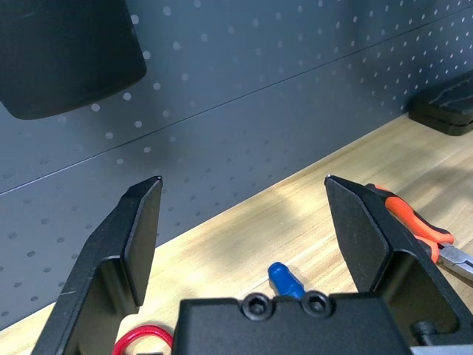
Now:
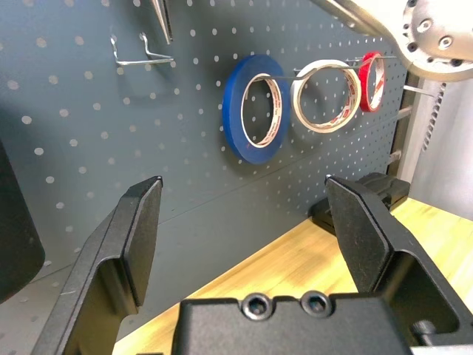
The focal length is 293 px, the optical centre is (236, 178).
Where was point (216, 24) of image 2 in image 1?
out of view
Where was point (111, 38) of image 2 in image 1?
out of view
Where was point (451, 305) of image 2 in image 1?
on the gripper
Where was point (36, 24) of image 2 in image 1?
out of view
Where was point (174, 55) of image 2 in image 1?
out of view
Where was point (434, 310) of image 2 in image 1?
on the gripper
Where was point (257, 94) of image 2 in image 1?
out of view
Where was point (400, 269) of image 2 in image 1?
on the gripper
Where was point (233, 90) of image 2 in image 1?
out of view
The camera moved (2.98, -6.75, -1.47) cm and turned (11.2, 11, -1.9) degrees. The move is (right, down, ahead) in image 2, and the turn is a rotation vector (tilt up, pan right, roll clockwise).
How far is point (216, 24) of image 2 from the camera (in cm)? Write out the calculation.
Match in image 1: out of view, so can't triangulate
Depth ≈ 27.2 cm
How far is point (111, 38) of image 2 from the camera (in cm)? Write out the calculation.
Match in image 1: out of view, so can't triangulate
Depth ≈ 21.6 cm
